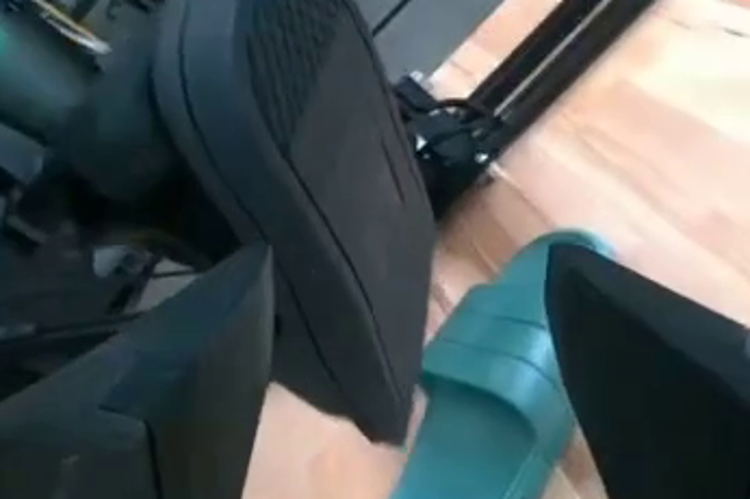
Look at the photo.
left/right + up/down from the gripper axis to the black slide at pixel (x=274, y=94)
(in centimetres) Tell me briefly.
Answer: About 3.2 cm left and 0.2 cm up.
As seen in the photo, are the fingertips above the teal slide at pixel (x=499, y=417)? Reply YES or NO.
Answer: YES.
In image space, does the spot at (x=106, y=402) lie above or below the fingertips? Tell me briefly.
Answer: The spot at (x=106, y=402) appears below the fingertips in the photo.
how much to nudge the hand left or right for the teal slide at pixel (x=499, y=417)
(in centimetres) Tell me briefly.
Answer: Approximately 7.8 cm right.
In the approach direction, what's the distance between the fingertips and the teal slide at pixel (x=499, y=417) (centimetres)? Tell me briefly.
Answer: About 24.5 cm.
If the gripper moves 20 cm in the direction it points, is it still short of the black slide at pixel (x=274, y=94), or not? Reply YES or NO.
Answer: NO
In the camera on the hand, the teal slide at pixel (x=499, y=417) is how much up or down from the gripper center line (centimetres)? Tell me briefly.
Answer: 24.4 cm down.
